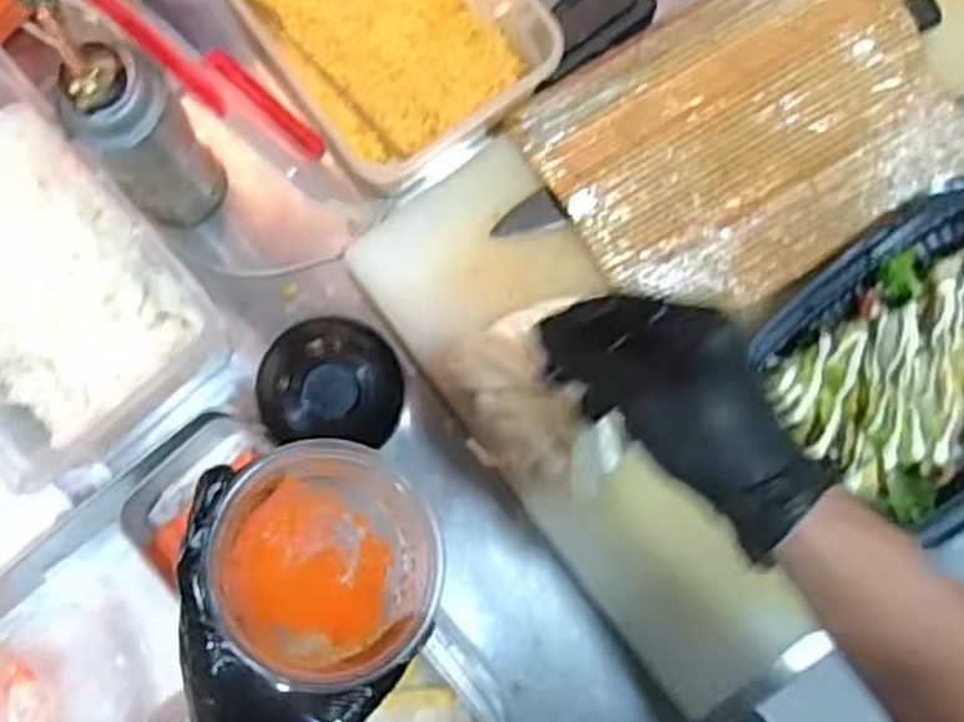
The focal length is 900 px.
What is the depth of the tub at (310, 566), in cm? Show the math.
Edge pixels: (324, 441), (324, 693)
True size ~ 12.0 cm
Apparent size = 693 - 441 = 252 px
Distance = focal length * true size / apparent size = 900 * 12.0 / 252 = 42.9 cm
